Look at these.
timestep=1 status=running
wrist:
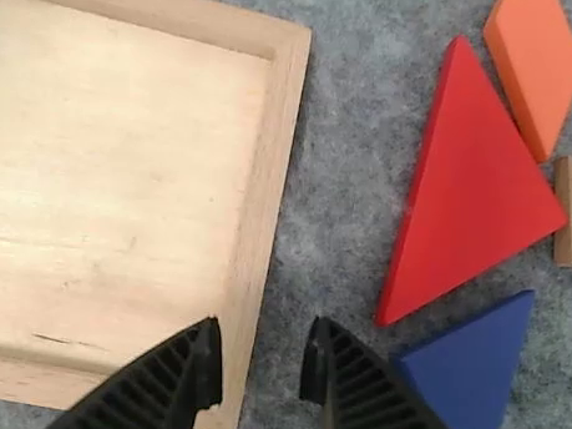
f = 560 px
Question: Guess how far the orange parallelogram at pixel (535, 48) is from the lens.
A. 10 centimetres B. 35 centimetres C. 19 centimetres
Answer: C

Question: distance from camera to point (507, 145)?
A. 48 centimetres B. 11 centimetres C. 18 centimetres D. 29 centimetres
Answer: C

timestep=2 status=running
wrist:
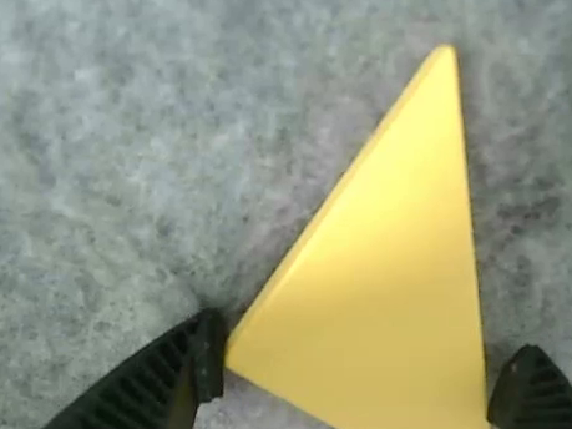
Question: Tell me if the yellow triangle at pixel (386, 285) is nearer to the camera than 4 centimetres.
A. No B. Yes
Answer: A

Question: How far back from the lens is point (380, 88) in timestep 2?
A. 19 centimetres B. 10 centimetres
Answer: B

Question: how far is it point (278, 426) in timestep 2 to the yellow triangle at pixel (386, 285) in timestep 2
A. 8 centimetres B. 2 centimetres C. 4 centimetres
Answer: C

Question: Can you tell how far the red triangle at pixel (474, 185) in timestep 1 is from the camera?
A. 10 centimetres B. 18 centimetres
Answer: B

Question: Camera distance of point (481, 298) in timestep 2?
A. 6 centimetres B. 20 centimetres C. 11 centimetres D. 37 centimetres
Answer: C

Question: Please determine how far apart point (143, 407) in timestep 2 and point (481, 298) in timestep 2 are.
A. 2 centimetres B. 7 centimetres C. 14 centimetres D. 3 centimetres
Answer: B

